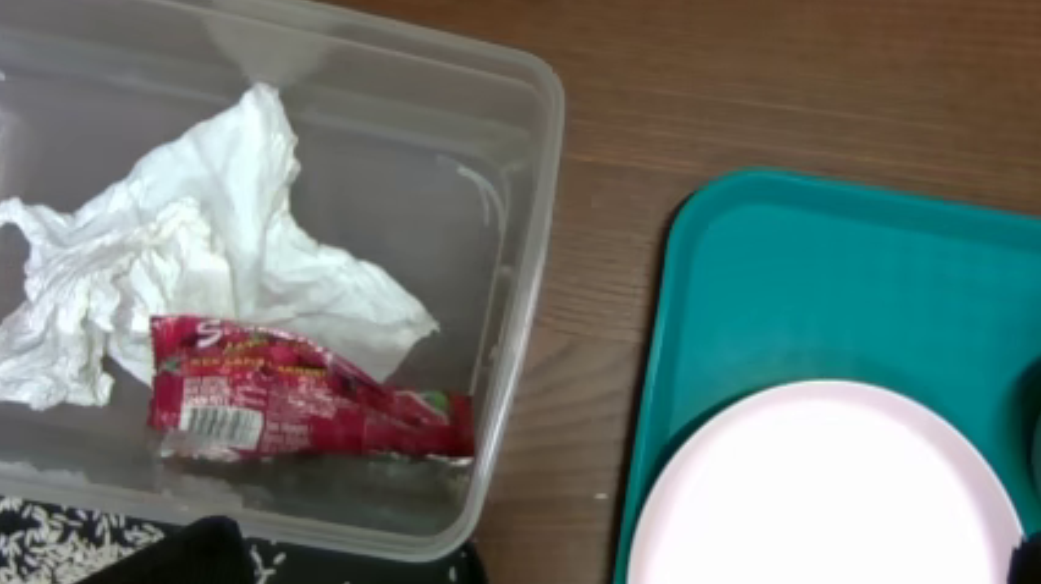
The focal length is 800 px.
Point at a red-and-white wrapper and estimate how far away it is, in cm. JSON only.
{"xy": [257, 397], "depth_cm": 32.7}
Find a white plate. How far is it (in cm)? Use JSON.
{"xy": [829, 526], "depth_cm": 37.2}
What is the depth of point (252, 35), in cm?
31.1
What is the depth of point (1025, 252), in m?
0.41
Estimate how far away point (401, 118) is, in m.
0.37
